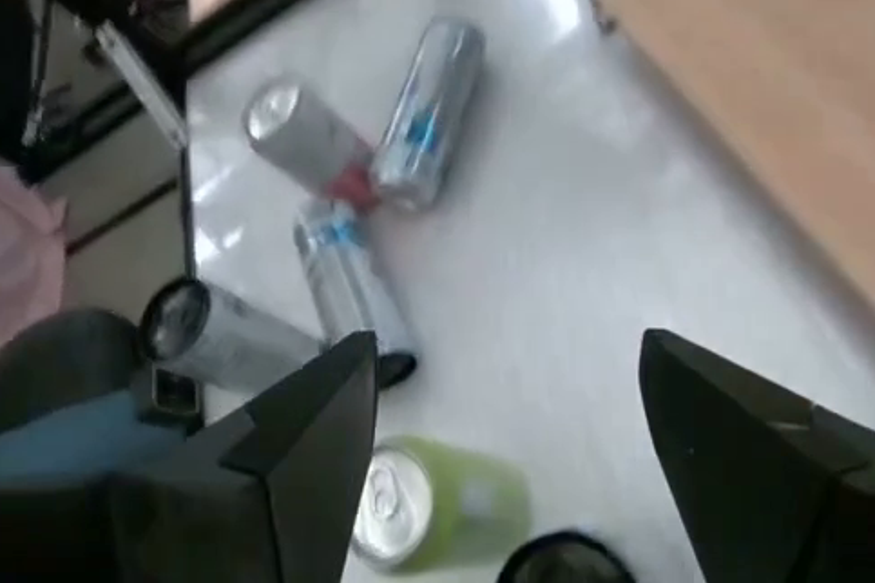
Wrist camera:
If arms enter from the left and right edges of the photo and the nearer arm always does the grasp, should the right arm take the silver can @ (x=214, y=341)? no
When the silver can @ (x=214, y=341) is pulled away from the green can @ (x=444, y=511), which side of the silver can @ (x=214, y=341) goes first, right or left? left
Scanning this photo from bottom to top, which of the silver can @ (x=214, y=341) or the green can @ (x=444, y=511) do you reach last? the silver can
